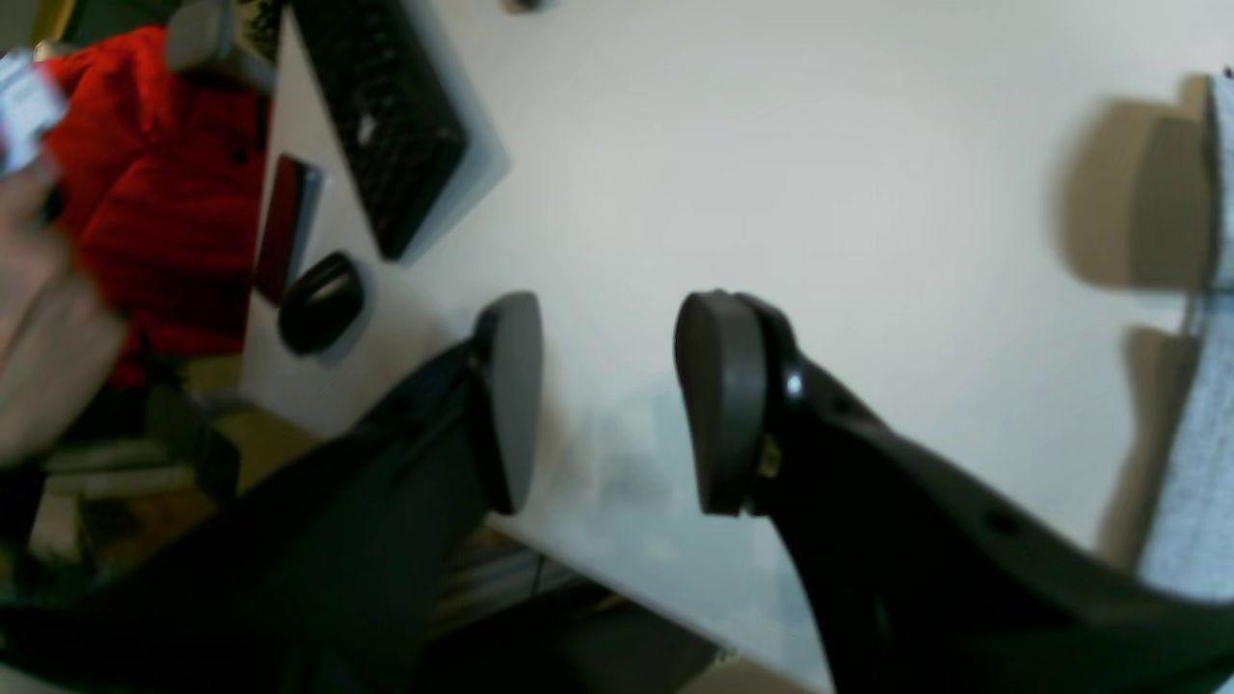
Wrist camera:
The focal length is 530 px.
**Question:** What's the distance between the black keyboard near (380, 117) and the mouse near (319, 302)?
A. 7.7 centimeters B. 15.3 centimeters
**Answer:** B

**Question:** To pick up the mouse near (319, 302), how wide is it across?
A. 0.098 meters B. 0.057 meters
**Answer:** B

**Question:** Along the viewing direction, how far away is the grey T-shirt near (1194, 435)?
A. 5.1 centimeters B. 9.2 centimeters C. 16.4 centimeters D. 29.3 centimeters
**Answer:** C

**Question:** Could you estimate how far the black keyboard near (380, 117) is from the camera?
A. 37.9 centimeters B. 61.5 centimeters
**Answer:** A

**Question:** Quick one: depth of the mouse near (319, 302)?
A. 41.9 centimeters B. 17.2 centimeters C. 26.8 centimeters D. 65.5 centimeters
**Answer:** A

